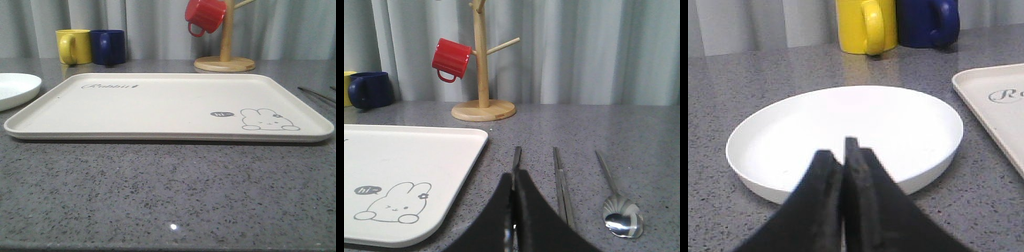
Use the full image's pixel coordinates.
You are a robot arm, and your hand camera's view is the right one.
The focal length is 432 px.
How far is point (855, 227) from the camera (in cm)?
9.7
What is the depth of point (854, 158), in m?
0.11
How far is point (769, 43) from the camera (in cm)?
73.4
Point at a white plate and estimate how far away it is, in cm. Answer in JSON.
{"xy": [850, 126], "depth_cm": 39.7}
